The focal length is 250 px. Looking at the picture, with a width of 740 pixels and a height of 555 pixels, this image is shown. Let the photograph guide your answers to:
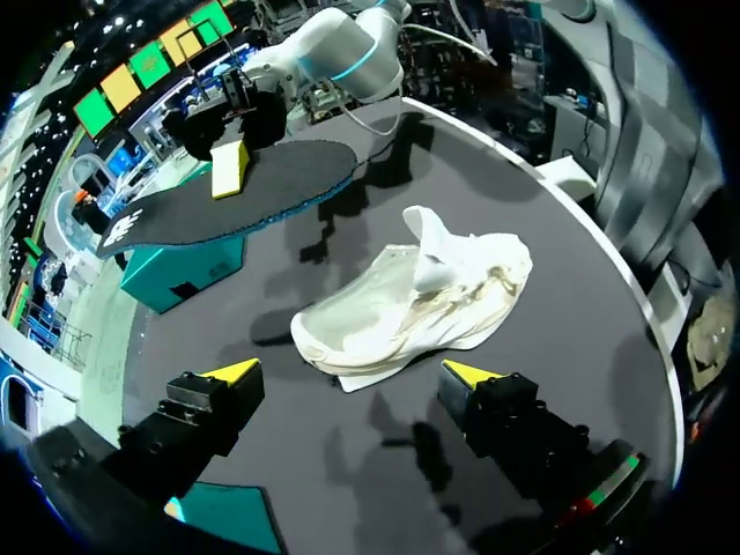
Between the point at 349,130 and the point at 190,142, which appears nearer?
the point at 190,142

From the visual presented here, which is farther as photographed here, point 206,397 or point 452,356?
point 452,356

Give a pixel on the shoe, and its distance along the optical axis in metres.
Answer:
(416, 302), 0.191 metres

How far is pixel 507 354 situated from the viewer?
242mm

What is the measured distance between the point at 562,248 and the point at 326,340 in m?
0.366

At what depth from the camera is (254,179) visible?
0.140 metres

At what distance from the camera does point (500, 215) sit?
0.350 meters

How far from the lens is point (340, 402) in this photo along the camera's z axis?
26.6 centimetres

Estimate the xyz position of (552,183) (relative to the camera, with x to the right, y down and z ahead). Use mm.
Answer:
(388, -192, 362)

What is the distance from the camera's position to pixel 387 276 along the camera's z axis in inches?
9.26

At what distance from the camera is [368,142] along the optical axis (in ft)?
1.936

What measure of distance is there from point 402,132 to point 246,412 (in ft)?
2.290

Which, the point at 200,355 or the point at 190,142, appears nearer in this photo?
the point at 190,142

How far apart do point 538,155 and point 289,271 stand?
2.069 m

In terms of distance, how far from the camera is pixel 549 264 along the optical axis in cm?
28.1

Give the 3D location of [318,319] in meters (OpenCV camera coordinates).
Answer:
(-0.040, 0.039, 0.221)

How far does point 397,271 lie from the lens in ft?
0.762

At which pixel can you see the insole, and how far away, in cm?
(232, 201), 13.2 cm

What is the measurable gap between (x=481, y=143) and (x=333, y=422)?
0.630 m
